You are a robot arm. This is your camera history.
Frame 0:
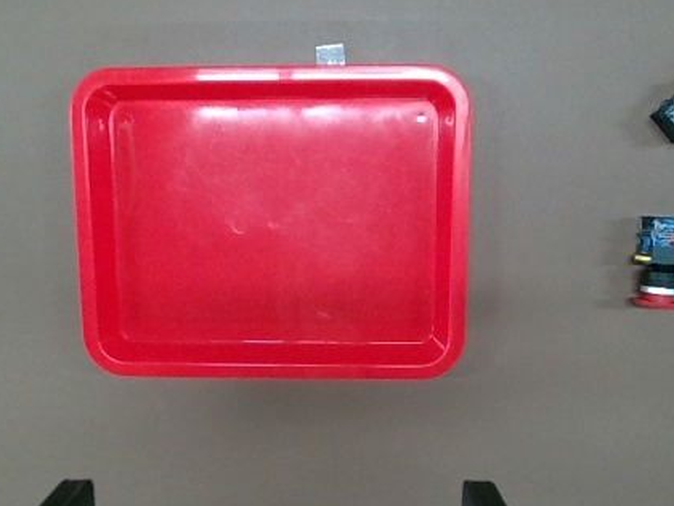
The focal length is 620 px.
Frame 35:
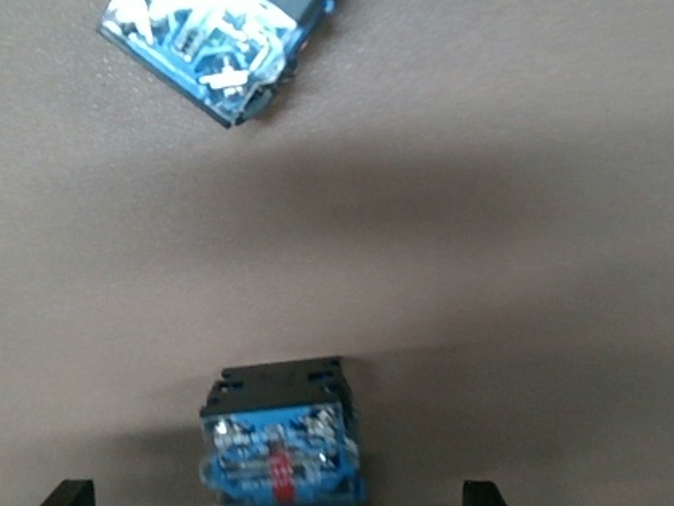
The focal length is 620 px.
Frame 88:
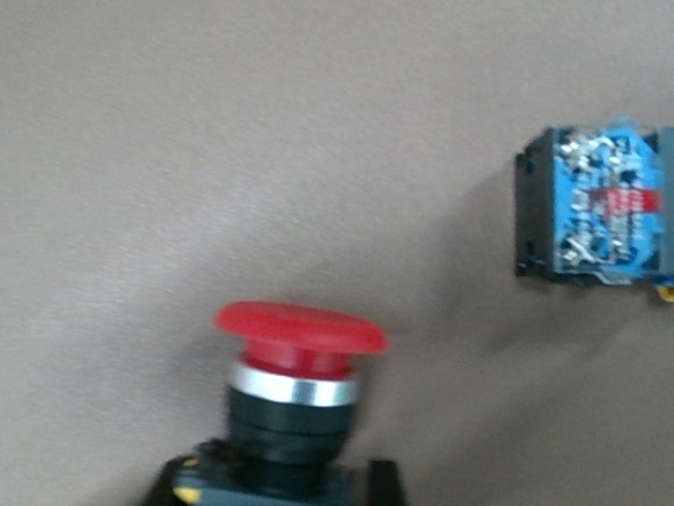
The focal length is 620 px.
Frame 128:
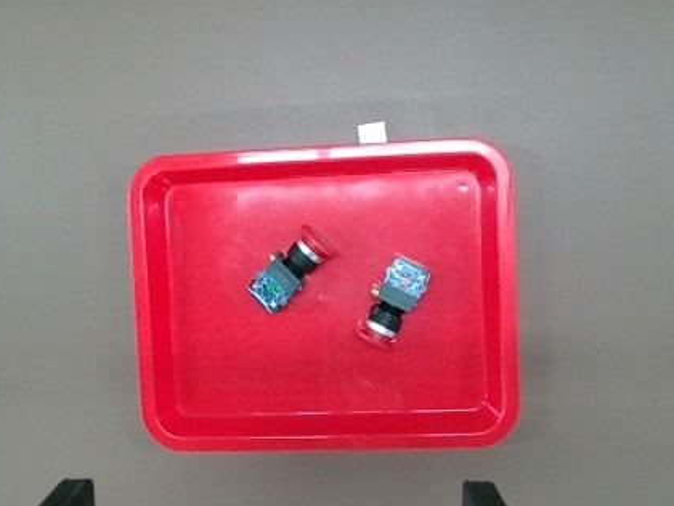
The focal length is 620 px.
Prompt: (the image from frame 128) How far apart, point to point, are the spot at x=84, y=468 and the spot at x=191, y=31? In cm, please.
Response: 42.3 centimetres.

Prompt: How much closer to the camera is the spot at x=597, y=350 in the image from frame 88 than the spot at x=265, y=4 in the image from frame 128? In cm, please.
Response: 39.3 centimetres.

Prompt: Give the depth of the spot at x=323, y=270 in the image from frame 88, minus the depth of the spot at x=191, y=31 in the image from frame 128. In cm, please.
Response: -40.0 centimetres.

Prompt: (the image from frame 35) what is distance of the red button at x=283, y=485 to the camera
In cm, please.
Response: 14.8 centimetres.

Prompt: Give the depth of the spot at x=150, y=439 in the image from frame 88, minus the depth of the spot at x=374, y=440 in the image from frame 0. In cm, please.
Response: -42.1 centimetres.

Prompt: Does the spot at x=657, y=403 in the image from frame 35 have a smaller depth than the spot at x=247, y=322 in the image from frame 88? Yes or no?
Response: No.

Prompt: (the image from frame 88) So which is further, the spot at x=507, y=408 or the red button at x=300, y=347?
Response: The spot at x=507, y=408.

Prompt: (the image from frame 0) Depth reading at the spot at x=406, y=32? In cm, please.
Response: 52.6 centimetres.

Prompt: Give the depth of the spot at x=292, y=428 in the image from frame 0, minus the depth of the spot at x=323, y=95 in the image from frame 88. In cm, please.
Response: 41.1 centimetres.

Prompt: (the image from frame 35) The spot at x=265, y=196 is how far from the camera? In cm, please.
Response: 15.7 centimetres.

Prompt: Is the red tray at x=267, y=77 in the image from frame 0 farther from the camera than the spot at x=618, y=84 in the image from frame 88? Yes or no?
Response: Yes.

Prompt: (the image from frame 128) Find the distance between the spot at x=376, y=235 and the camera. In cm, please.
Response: 55.8 centimetres.

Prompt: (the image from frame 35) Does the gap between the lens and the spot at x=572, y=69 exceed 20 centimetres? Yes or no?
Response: No.

